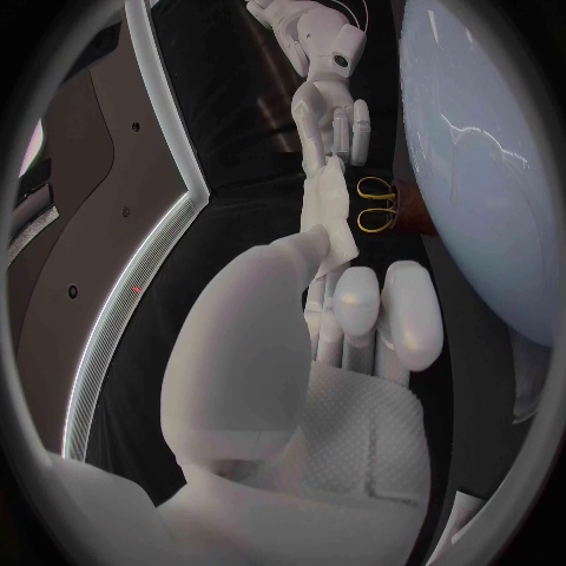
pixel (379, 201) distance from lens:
30.9cm
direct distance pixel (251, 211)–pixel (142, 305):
106.7cm
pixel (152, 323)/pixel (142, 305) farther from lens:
Pixel (142, 305)
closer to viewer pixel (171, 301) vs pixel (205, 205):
Pixel (171, 301)
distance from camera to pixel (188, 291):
89.0cm
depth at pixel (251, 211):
112.3cm
